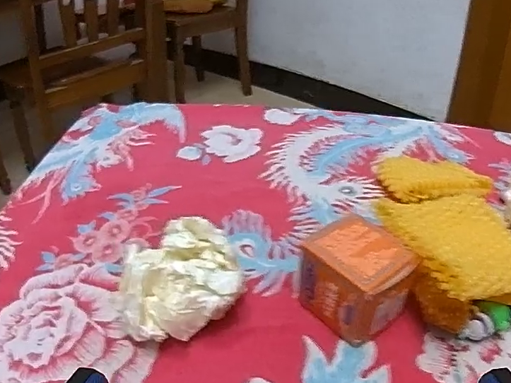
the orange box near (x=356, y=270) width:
6.4 centimetres.
